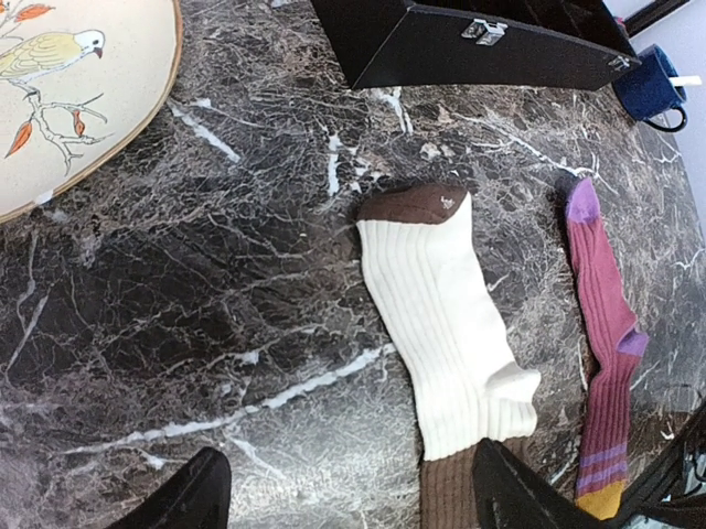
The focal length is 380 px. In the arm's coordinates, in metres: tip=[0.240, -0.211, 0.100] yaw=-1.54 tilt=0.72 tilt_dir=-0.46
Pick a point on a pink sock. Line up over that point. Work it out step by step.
Pink sock: at (619, 344)
Spot straight below the gripper: (277, 409)
Offset right in the picture: about 0.300 m
Offset up in the picture: about 0.015 m
Picture right, in the arm's axes = (cos(yaw), sin(yaw)) = (cos(-1.54), sin(-1.54)) = (0.031, -1.000)
Picture up, in the arm's axes = (-sin(yaw), cos(yaw)) = (1.000, 0.031)
Move = offset right * picture right + offset up * picture up = 0.300 * (0.031, -1.000) + 0.015 * (1.000, 0.031) = (0.024, -0.300) m
New position = tip + move = (0.240, -0.211) + (0.024, -0.300) = (0.264, -0.511) m
Distance to move = sqrt(0.024^2 + (-0.300)^2) = 0.301 m
Lined up to begin with (within 0.02 m)? 0.301 >= 0.02, so no
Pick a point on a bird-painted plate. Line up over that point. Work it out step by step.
Bird-painted plate: at (89, 65)
Spot straight below the gripper: (277, 409)
Offset right in the picture: about -0.118 m
Offset up in the picture: about 0.175 m
Picture right, in the arm's axes = (cos(yaw), sin(yaw)) = (cos(-1.54), sin(-1.54)) = (0.031, -1.000)
Picture up, in the arm's axes = (-sin(yaw), cos(yaw)) = (1.000, 0.031)
Move = offset right * picture right + offset up * picture up = -0.118 * (0.031, -1.000) + 0.175 * (1.000, 0.031) = (0.171, 0.123) m
New position = tip + move = (0.240, -0.211) + (0.171, 0.123) = (0.411, -0.088) m
Distance to move = sqrt(0.171^2 + 0.123^2) = 0.211 m
Lined up to begin with (within 0.02 m)? 0.211 >= 0.02, so no
